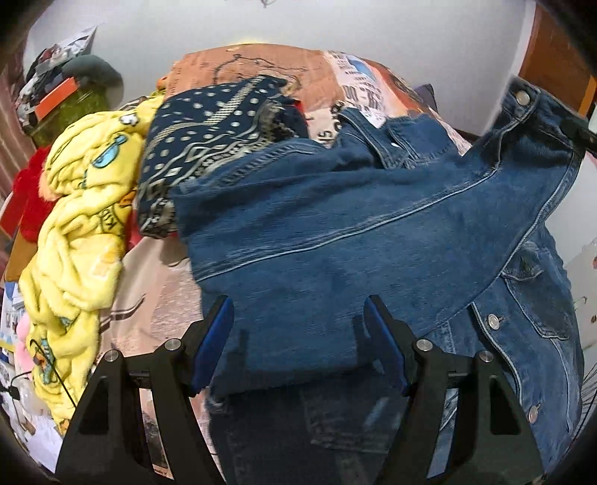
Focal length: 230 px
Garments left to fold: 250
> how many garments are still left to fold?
250 garments
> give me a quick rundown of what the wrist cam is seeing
A pile of clothes and fabric, with a blue denim jacket spread across the front. Behind and beside it are a navy patterned cloth, a peach printed cloth and a fuzzy yellow one. There's some clutter on the left and a pale wall at the back.
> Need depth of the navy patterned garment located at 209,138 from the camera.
About 20.6 cm.
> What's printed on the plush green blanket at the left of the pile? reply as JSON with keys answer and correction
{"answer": "small cartoon-like designs, some of them blue", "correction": "the plush fabric on the left is yellow, not green"}
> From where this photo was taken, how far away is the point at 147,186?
About 17.4 cm.
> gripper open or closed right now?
Open
